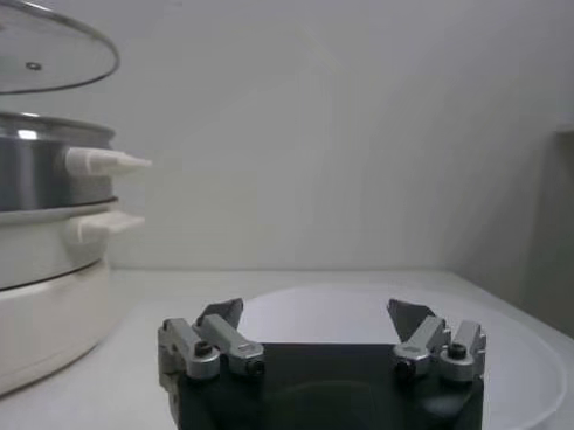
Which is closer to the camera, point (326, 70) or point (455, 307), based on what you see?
point (455, 307)

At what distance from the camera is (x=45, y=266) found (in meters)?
0.328

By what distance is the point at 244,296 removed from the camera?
570mm

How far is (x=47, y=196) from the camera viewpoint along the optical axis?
32.1 centimetres

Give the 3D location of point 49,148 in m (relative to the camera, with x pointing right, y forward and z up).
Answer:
(-0.194, 0.318, 0.054)

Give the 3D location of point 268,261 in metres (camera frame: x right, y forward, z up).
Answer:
(-0.034, 0.716, -0.086)

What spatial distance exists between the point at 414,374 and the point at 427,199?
2.060 ft

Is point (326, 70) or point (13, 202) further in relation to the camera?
point (326, 70)

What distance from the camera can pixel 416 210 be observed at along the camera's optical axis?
721 millimetres

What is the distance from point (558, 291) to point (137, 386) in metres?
0.810

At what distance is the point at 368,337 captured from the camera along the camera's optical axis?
0.430 m

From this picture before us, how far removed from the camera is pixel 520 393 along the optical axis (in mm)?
286

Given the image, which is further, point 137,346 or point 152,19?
point 152,19

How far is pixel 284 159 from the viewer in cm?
69.4

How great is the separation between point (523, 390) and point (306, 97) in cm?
54.5

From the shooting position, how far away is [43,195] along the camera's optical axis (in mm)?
318

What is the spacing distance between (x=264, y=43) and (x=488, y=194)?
0.503 m

